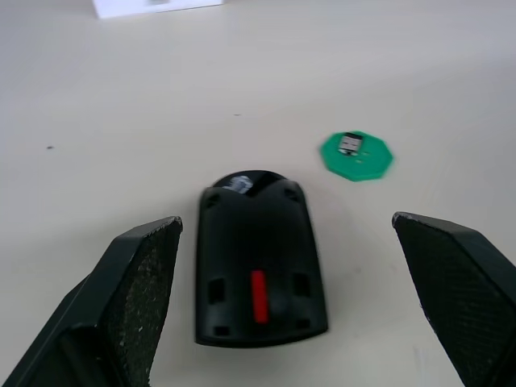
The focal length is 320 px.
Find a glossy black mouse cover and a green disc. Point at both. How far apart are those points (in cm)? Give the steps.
Glossy black mouse cover: at (260, 292), depth ≈ 13.1 cm
Green disc: at (363, 161), depth ≈ 20.9 cm
Offset in the image plane ≈ 9.1 cm
Depth offset = 20.9 − 13.1 = 7.8 cm
Total distance = √(offset in the image plane² + depth offset²) = √(9.1² + 7.8²) = 12.0 cm
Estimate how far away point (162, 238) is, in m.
0.086
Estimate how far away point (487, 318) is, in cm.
6.3
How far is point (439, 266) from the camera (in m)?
0.078
